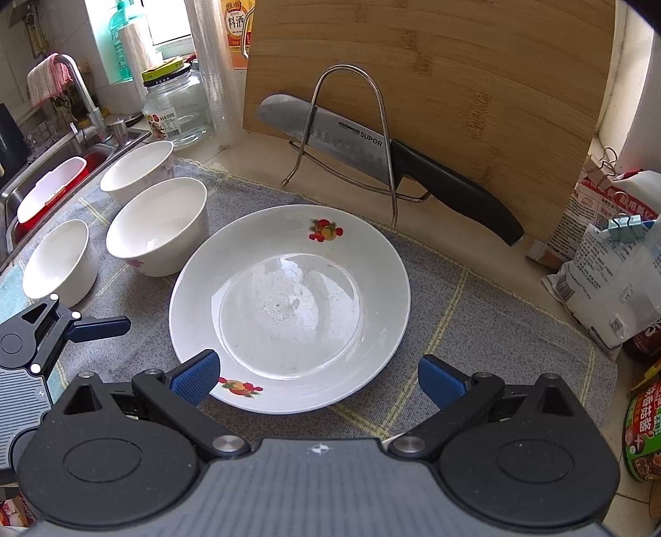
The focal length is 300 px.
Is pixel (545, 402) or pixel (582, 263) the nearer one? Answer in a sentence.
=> Pixel (545, 402) is nearer.
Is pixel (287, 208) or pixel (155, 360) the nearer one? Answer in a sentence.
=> Pixel (155, 360) is nearer.
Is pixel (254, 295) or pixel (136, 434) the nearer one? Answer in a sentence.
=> Pixel (136, 434) is nearer.
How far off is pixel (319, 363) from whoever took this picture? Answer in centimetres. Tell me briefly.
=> Somewhere near 21.3 cm.
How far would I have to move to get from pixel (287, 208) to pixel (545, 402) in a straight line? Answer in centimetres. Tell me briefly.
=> roughly 24.9 cm
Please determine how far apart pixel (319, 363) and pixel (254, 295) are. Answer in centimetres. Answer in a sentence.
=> I get 8.2 cm.
